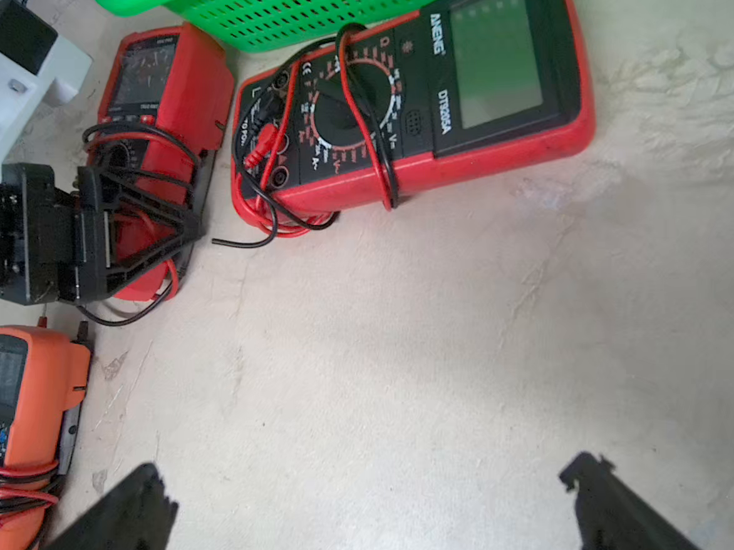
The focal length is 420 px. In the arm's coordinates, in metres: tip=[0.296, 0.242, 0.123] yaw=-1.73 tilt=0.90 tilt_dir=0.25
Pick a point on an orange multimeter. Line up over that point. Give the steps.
Orange multimeter: pixel (9, 445)
Spot straight below the gripper: (480, 454)
Offset right in the picture ~ -0.299 m
Offset up in the picture ~ -0.006 m (measured parallel to the ground, though from here the point appears above the landing spot)
Picture right, in the arm's axes = (cos(yaw), sin(yaw)) = (cos(-1.73), sin(-1.73)) = (-0.159, -0.987)
Picture up, in the arm's axes = (-sin(yaw), cos(yaw)) = (0.987, -0.159)
Move = offset right * picture right + offset up * picture up = -0.299 * (-0.159, -0.987) + (-0.006) * (0.987, -0.159) = (0.042, 0.296) m
Goal = tip + move = (0.296, 0.242) + (0.042, 0.296) = (0.338, 0.538) m
Length of the move = sqrt(0.042**2 + 0.296**2) = 0.299 m
Lined up to begin with (within 0.02 m)? 0.299 >= 0.02, so no
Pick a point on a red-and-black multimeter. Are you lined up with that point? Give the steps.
Red-and-black multimeter: pixel (473, 77)
Spot straight below the gripper: (480, 454)
Offset right in the picture ~ 0.017 m
Offset up in the picture ~ 0.150 m
Picture right, in the arm's axes = (cos(yaw), sin(yaw)) = (cos(-1.73), sin(-1.73)) = (-0.159, -0.987)
Picture up, in the arm's axes = (-sin(yaw), cos(yaw)) = (0.987, -0.159)
Move = offset right * picture right + offset up * picture up = 0.017 * (-0.159, -0.987) + 0.150 * (0.987, -0.159) = (0.145, -0.041) m
Goal = tip + move = (0.296, 0.242) + (0.145, -0.041) = (0.441, 0.201) m
Length of the move = sqrt(0.145**2 + (-0.041)**2) = 0.151 m
Lined up (within 0.02 m)? 0.151 >= 0.02, so no
